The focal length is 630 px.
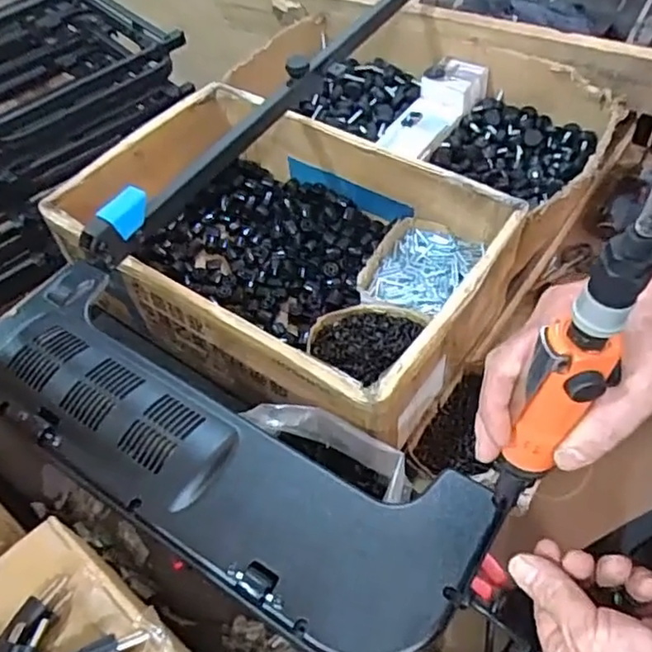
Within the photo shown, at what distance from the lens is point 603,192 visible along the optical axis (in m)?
1.077

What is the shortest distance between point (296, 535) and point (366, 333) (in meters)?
0.356

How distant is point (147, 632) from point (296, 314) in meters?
0.523

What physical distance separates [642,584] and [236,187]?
0.814 meters

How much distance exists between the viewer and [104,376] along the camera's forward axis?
56.5 cm

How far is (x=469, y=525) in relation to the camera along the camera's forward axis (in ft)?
1.560

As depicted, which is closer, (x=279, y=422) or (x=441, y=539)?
(x=441, y=539)

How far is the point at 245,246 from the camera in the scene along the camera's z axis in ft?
3.196

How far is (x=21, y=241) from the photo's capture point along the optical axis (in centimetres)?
165.4

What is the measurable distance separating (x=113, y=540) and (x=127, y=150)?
1.841ft

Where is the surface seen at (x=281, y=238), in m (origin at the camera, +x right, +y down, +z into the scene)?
(-0.067, -0.134, 0.962)

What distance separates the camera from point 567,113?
1075 mm

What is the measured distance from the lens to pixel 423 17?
1093mm

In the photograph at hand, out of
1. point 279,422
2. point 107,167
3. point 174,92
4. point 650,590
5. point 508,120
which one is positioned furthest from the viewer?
point 174,92

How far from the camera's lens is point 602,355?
313mm

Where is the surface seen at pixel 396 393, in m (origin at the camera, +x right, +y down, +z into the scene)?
(0.071, 0.067, 0.633)

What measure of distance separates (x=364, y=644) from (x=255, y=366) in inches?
13.25

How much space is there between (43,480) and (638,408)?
49.2 centimetres

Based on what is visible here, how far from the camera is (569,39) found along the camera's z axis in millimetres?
1003

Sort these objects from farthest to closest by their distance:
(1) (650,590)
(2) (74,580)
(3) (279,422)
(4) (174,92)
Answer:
(4) (174,92) > (3) (279,422) > (2) (74,580) > (1) (650,590)

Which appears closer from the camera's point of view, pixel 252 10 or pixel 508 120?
pixel 508 120

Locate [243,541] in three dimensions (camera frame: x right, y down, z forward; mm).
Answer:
(-63, 163, 477)
